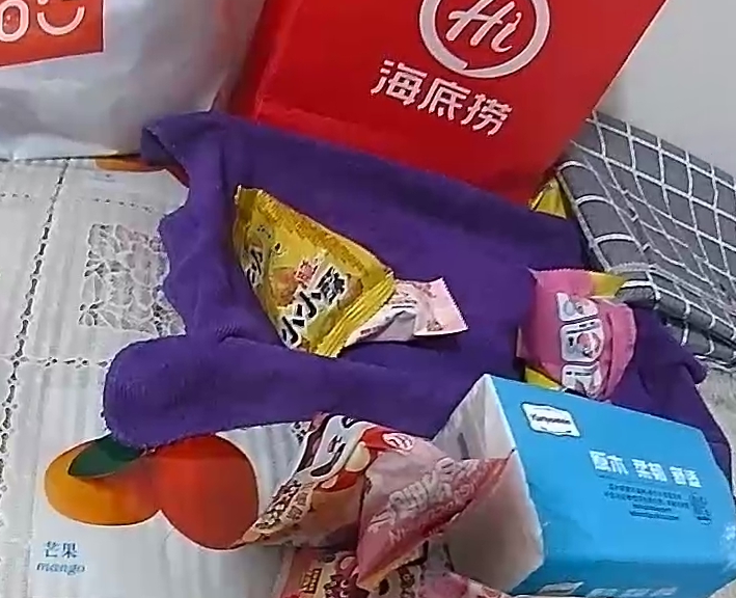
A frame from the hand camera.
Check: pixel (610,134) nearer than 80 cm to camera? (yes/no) yes
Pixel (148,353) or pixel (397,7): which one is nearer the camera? Pixel (148,353) is the nearer one.
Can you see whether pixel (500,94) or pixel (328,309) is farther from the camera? Pixel (500,94), I'd say.
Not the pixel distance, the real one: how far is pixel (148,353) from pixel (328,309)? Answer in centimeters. approx 9 cm
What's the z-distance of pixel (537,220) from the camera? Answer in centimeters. It's 48 cm away.
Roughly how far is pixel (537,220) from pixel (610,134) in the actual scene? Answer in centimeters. The distance is about 18 cm.
